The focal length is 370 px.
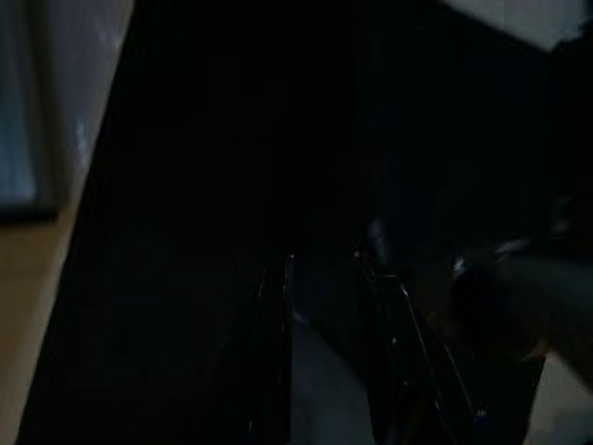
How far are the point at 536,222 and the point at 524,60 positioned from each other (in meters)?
0.35

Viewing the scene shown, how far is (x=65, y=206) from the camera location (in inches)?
22.17

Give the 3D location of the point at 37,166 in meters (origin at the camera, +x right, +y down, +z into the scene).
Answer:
(-0.348, -0.073, 0.494)

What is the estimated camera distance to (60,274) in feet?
1.85

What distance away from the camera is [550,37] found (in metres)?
0.80

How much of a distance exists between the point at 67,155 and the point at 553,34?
991 mm

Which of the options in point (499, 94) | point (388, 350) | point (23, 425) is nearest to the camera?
point (388, 350)

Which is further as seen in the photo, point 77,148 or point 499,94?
point 499,94

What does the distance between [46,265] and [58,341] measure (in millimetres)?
117

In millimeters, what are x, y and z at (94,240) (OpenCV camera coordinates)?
(-311, 30, 566)

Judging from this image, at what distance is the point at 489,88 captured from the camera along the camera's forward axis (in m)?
0.78

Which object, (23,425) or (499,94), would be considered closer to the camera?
(23,425)

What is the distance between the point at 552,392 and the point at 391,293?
99.5cm

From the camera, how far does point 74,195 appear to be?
22.37 inches

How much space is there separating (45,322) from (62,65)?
15.26 inches

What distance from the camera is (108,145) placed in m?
0.56

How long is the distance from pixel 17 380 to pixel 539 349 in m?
0.68

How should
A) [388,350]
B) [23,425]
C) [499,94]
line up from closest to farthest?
1. [388,350]
2. [23,425]
3. [499,94]

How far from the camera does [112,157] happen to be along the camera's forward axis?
1.855 ft

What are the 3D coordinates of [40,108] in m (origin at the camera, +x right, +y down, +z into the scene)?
(-0.353, -0.154, 0.506)

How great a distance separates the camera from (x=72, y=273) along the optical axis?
1.853ft

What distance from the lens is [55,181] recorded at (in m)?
0.53

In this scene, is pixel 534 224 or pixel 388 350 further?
pixel 534 224
